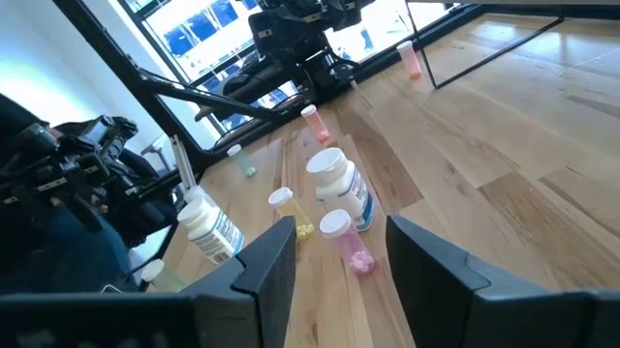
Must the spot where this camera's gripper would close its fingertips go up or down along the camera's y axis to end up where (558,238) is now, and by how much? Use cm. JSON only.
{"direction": "down", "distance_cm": 2.7}

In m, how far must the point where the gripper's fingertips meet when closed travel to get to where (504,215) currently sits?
0.21

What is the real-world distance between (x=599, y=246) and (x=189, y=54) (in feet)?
12.30

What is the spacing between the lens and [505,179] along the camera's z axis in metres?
0.29

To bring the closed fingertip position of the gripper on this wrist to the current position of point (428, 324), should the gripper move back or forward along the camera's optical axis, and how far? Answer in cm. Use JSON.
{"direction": "back", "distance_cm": 3.3}

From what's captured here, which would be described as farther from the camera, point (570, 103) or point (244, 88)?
point (244, 88)

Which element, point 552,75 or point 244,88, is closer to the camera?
point 552,75

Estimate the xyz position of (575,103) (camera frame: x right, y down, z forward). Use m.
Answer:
(0.264, -0.073, 0.316)

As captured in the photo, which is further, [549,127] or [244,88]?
[244,88]

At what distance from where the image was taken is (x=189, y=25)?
3232 millimetres

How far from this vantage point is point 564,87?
345 mm

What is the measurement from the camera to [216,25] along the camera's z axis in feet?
10.74

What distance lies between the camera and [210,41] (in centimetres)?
332.8

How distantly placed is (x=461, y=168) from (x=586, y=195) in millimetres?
107

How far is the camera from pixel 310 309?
0.919ft

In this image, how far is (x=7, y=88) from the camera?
1871mm

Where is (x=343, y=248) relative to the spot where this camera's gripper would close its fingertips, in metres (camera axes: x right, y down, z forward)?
(0.012, 0.044, 0.155)

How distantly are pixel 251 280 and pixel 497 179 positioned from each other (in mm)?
293

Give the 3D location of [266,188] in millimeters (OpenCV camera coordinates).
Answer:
(-82, 23, 517)

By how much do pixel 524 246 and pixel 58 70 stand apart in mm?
2897

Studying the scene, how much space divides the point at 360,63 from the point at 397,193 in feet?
1.59

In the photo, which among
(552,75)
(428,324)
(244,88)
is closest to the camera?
(428,324)

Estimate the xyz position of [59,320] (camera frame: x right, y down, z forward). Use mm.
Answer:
(-29, 16, 35)

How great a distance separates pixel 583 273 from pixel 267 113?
2.095ft

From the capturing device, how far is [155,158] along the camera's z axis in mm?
1798

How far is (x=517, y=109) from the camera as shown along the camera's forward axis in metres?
0.36

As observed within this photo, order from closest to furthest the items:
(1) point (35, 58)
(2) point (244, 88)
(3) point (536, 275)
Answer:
(3) point (536, 275) < (2) point (244, 88) < (1) point (35, 58)
